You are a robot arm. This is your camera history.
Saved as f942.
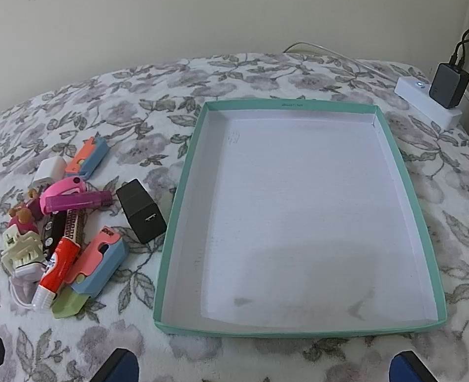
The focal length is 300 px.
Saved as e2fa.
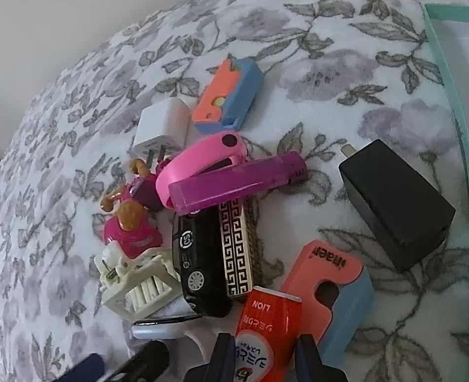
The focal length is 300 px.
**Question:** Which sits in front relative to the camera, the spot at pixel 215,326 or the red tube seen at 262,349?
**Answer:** It's the red tube seen at 262,349.

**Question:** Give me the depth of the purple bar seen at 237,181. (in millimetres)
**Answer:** Maybe 168 mm.

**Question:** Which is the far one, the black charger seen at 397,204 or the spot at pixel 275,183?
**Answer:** I think the spot at pixel 275,183.

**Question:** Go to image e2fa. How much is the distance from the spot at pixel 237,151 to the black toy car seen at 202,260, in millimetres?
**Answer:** Estimated: 64 mm.

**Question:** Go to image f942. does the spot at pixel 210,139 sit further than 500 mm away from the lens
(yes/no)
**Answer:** No.

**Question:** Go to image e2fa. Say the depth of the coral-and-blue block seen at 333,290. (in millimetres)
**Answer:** Around 129 mm.

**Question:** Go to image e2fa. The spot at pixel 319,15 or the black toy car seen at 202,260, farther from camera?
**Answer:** It would be the spot at pixel 319,15.

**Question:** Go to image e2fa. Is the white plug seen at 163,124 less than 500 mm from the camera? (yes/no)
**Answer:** Yes.

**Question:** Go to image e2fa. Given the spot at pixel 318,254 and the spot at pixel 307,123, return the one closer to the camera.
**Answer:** The nearer one is the spot at pixel 318,254.

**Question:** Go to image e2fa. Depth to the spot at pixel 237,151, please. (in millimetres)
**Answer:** 173 mm or so.

